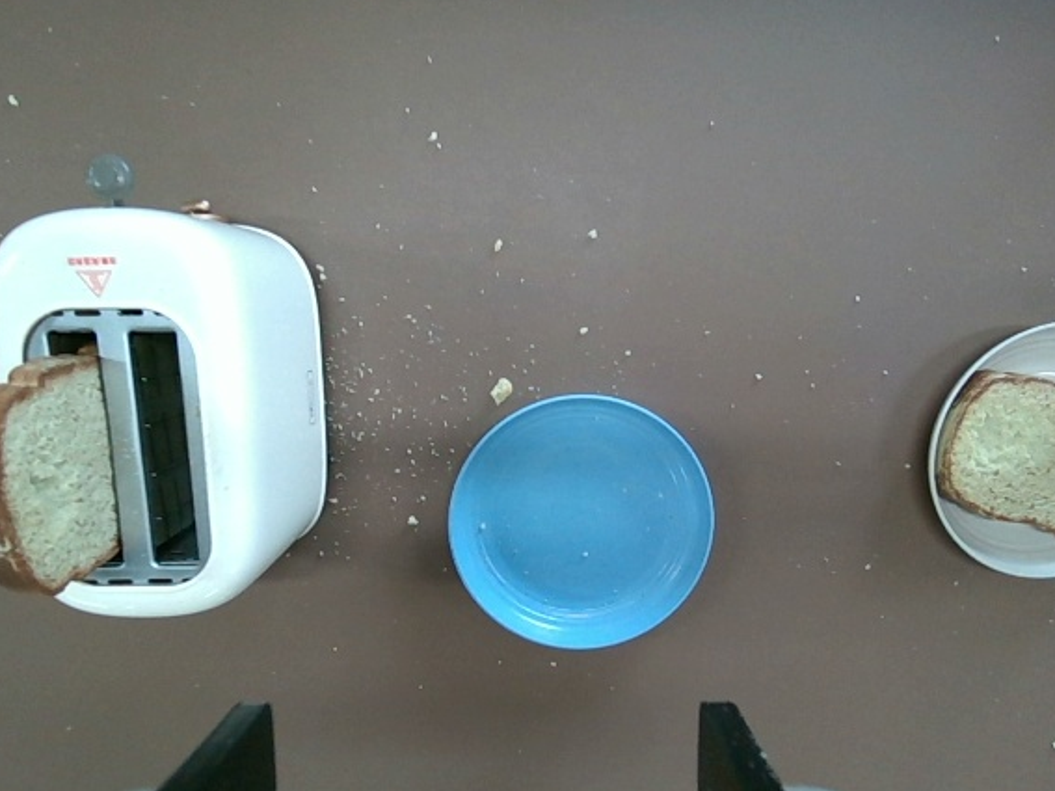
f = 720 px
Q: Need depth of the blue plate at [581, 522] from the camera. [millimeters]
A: 555 millimeters
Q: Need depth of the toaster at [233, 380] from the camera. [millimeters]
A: 377 millimeters
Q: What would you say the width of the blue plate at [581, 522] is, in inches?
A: 7.8 inches
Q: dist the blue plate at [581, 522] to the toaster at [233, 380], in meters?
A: 0.279 meters
